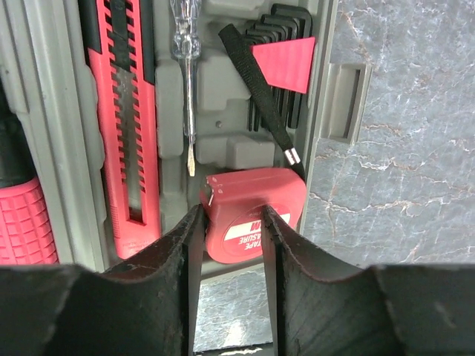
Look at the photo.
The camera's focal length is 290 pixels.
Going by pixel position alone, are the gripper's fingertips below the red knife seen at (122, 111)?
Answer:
Yes.
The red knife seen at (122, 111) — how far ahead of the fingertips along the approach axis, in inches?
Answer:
The red knife seen at (122, 111) is 0.7 inches ahead.
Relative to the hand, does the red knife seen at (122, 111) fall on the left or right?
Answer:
It's left for the red knife seen at (122, 111).
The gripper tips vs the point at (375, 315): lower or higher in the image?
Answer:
The gripper tips are higher in the image.
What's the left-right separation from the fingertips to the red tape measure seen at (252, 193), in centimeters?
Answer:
About 1.0 centimeters to the right.
